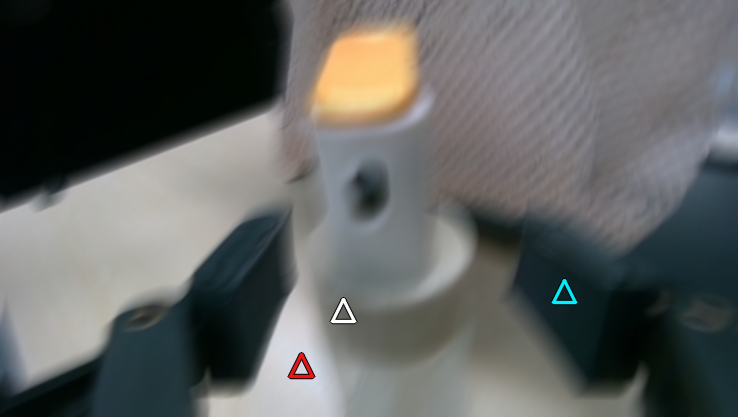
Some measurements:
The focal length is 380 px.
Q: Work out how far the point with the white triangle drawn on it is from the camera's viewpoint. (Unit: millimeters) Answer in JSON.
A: {"value_mm": 122}
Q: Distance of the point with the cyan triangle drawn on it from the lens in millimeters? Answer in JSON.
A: {"value_mm": 81}
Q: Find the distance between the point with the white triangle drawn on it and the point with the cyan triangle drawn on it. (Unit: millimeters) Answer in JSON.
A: {"value_mm": 66}
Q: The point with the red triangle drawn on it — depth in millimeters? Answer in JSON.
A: {"value_mm": 221}
